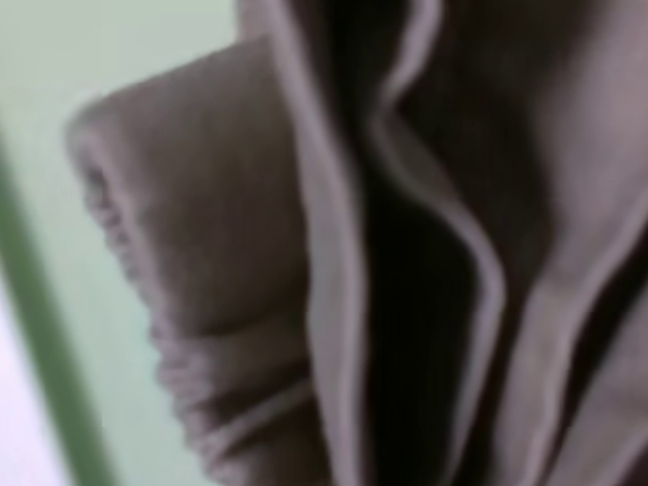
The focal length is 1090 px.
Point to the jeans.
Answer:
[566,302]

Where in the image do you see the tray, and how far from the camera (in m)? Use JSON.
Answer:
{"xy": [97, 69], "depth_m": 0.250}

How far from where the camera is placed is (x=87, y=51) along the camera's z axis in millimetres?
251

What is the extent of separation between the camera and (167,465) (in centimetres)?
25.8

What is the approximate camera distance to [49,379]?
0.26 m

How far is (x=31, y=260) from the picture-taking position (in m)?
0.26

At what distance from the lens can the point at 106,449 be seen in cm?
26.2

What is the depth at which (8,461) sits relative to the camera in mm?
280

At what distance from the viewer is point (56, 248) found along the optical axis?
0.857 ft
